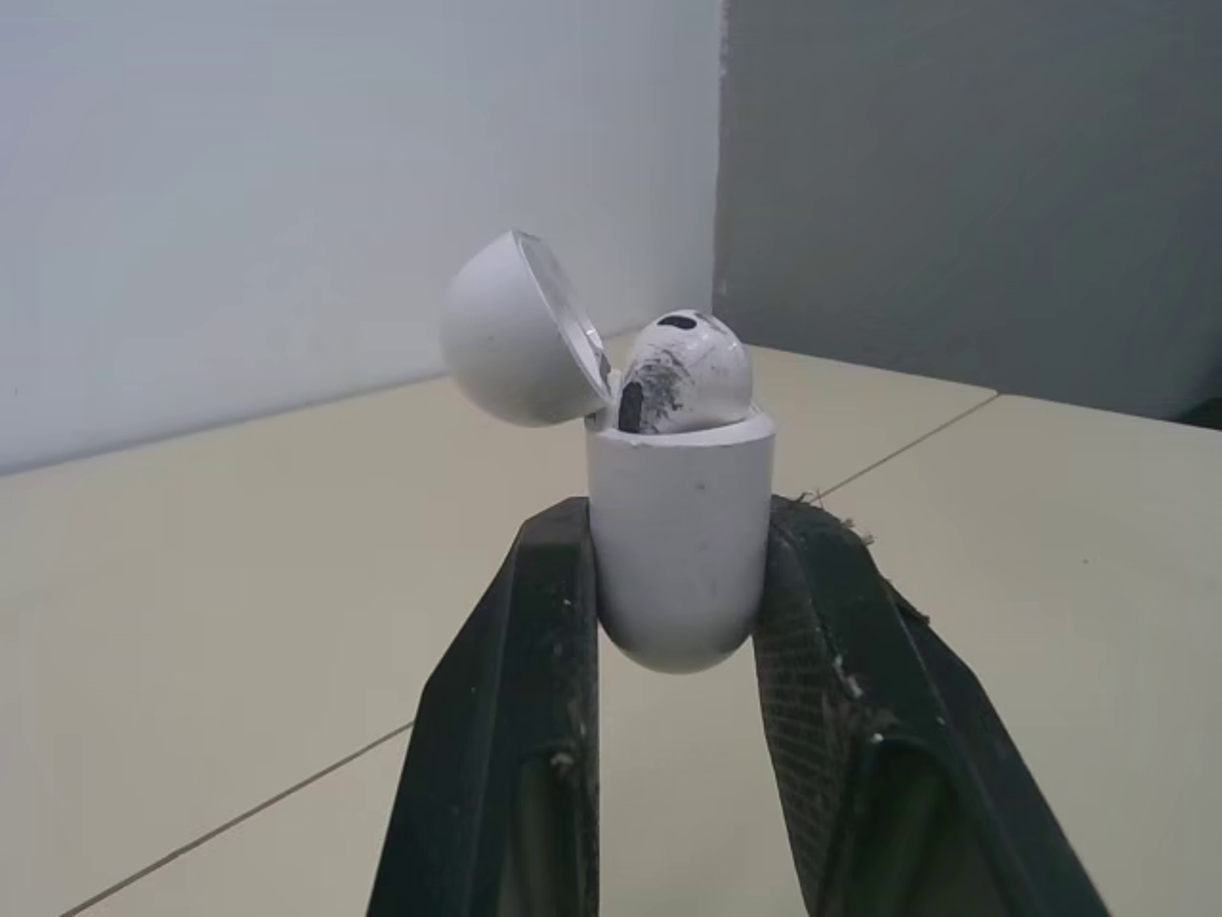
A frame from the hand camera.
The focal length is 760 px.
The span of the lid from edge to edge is 1.5 cm.
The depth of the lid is 7.4 cm.
